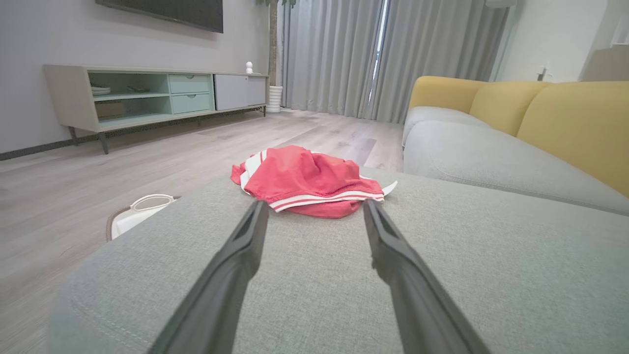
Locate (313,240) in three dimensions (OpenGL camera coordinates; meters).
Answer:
(-0.001, -0.061, -0.280)

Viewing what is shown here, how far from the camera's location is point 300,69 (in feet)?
12.404

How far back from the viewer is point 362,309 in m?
0.210

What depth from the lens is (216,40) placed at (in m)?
2.458

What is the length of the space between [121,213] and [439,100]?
2882 millimetres

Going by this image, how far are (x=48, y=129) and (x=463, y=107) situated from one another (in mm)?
3447

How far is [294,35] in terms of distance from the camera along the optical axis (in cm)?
361.6

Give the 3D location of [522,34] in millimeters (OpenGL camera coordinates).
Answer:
(2117, 1566, -2324)

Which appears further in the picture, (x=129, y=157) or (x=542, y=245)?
(x=129, y=157)

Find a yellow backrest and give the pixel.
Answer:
(575,123)

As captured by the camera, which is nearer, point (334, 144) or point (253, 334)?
point (253, 334)

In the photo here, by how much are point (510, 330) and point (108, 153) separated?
1980 millimetres

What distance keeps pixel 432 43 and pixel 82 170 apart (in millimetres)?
3855

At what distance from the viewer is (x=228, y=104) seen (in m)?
2.369

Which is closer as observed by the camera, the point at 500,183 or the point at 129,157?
the point at 500,183

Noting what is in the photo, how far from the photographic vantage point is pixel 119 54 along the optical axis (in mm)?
1665

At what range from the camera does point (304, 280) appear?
9.21 inches

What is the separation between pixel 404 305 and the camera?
0.069 meters
